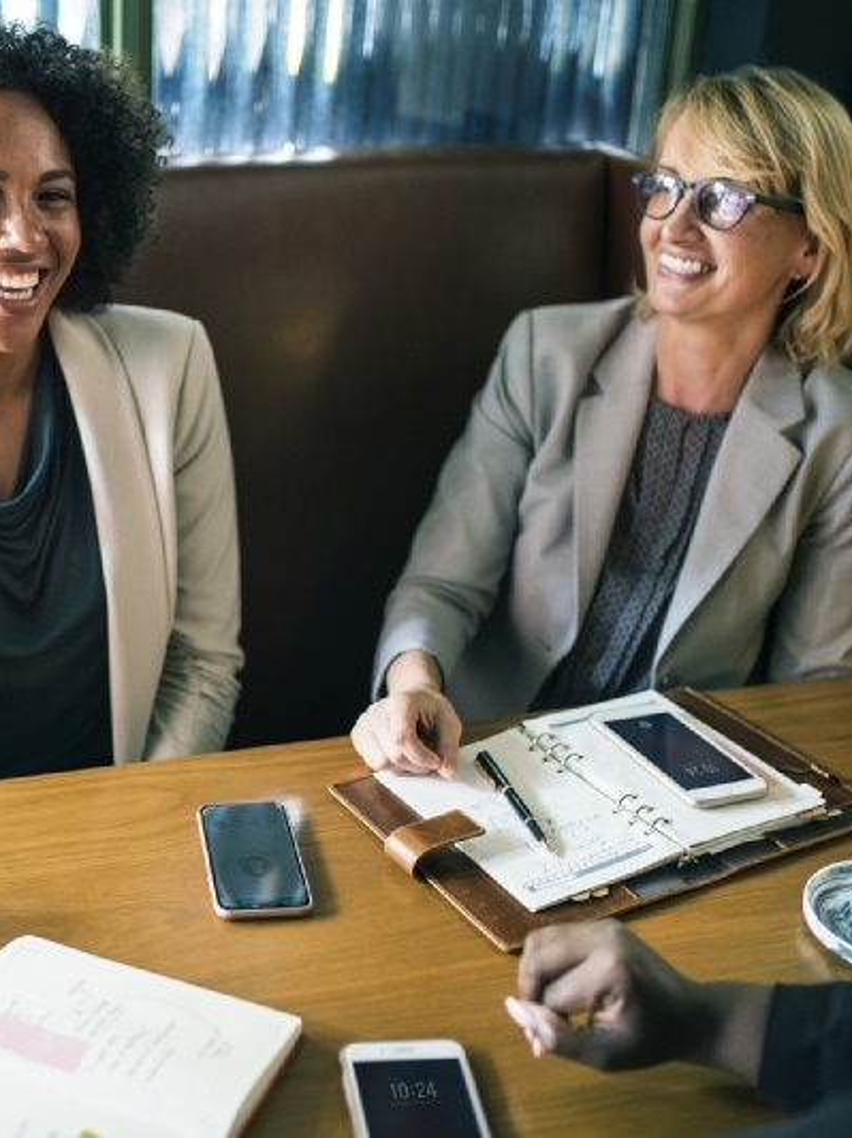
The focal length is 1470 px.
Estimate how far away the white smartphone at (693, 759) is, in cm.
145.2
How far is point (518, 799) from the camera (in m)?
1.41
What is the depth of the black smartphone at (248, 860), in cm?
131.0
